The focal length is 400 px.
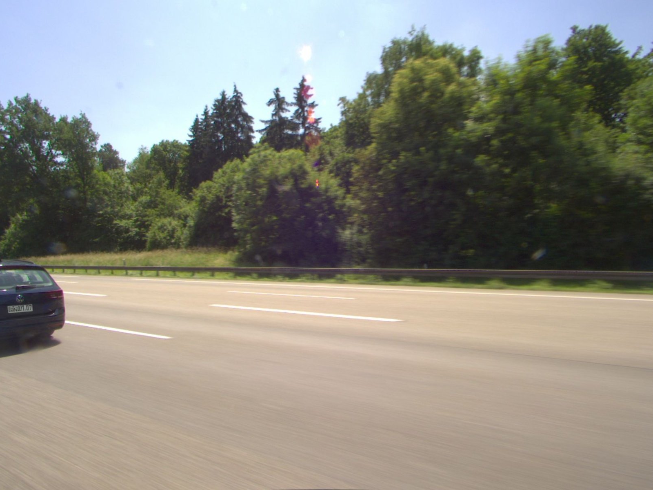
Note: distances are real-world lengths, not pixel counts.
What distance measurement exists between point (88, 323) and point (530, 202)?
2241cm

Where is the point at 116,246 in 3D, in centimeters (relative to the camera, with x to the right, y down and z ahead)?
(-2906, 15, 5495)

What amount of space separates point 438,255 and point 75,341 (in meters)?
20.2

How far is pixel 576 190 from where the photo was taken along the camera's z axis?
19.6m

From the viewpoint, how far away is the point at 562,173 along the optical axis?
2049cm

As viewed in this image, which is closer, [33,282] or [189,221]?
[33,282]

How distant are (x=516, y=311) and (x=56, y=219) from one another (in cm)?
6950

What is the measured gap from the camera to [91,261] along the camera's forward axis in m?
41.2

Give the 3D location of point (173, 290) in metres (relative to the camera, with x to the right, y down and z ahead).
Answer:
(-6.61, 1.88, 17.20)

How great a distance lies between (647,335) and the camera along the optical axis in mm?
7549

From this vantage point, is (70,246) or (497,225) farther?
(70,246)

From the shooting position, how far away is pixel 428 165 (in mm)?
22737

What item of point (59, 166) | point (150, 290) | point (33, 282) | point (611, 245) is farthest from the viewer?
point (59, 166)

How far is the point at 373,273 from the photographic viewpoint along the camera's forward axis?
20.7 metres

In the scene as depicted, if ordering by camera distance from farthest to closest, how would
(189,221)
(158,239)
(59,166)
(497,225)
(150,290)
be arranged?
(59,166)
(189,221)
(158,239)
(497,225)
(150,290)

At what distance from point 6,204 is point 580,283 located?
76181 mm

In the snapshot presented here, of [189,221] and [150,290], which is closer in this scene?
[150,290]

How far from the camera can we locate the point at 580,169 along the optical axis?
19.2 meters

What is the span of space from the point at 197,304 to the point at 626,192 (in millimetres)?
20339

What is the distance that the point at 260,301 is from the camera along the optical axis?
13.2 meters

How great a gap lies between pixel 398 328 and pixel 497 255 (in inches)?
623

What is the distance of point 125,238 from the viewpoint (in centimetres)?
5441

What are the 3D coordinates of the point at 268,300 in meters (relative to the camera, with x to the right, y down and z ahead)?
(-1.91, 1.79, 13.23)
